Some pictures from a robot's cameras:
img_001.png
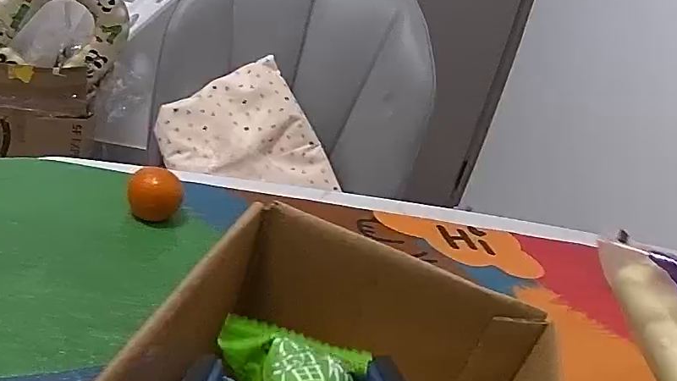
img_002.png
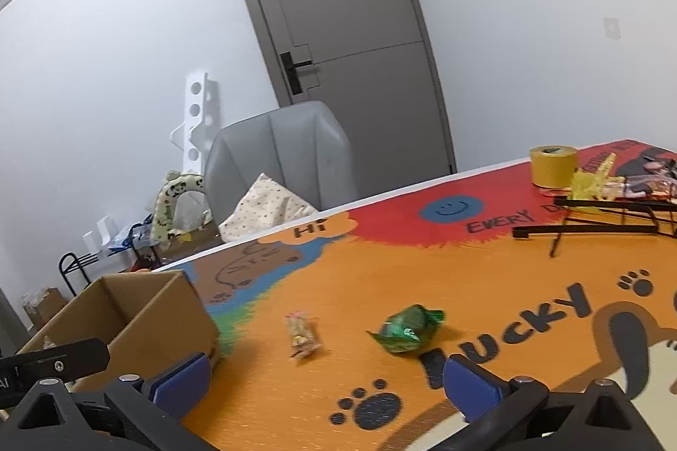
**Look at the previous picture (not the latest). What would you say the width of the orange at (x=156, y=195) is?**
~1.6 inches

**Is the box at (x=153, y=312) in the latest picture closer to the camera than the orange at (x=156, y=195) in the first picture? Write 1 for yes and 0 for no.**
1

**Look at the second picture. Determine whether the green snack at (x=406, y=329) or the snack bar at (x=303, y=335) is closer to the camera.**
the green snack

